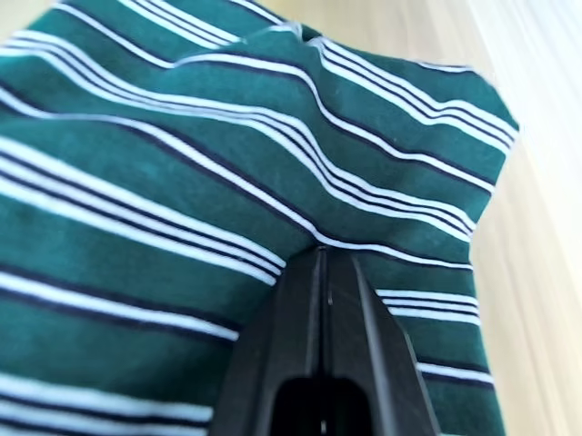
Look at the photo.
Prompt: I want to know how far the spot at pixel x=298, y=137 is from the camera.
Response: 9.1 cm, roughly.

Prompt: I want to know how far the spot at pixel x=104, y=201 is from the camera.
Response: 7.0 cm, roughly.

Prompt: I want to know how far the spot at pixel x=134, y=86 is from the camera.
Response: 9.2 cm, roughly.

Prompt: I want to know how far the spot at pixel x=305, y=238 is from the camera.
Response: 8.9 cm, roughly.

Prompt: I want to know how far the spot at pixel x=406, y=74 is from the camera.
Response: 12.6 cm, roughly.

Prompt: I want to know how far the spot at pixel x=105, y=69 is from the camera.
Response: 9.3 cm, roughly.

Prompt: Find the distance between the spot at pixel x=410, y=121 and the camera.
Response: That's 11.9 cm.

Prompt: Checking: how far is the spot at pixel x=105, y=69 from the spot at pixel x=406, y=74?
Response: Roughly 12.1 cm.

